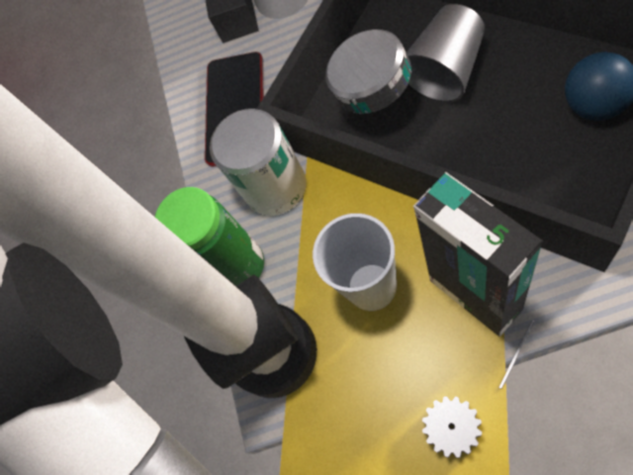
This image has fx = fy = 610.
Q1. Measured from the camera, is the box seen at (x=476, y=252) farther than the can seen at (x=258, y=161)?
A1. no

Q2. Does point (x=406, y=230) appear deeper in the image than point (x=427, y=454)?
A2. yes

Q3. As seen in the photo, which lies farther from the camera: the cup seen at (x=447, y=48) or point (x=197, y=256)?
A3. the cup seen at (x=447, y=48)

